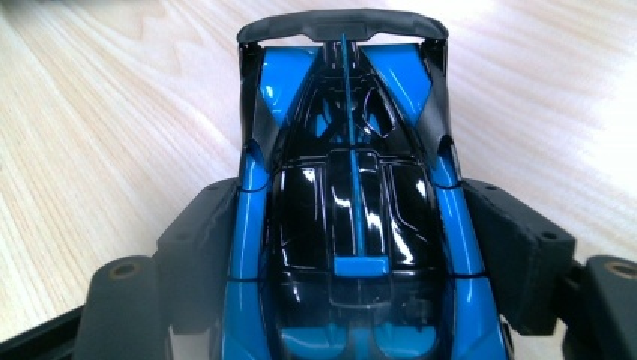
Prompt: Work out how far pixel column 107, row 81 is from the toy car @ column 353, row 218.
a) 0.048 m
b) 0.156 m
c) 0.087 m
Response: b)

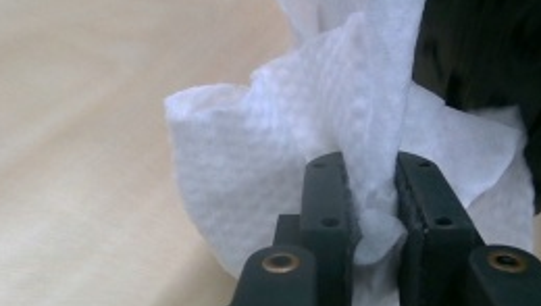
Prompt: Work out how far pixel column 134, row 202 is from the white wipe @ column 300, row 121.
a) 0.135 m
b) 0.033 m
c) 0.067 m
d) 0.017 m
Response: c)

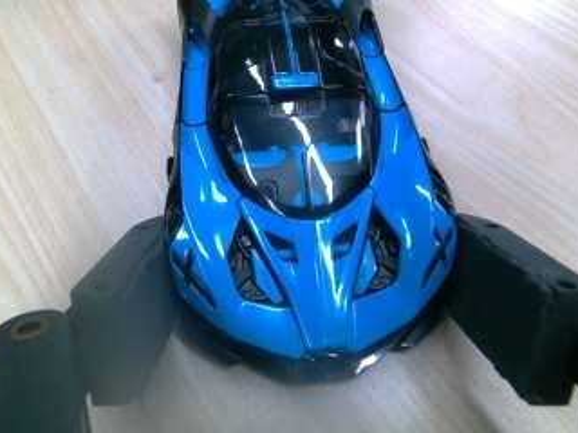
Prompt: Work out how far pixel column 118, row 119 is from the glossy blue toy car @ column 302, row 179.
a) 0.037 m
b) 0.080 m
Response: b)

